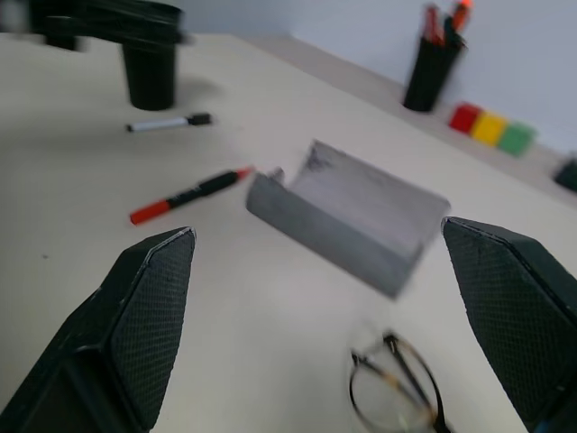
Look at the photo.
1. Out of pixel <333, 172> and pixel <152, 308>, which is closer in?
pixel <152, 308>
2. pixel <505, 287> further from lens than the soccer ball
Not in view
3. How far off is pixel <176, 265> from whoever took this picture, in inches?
3.4
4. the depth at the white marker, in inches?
17.2
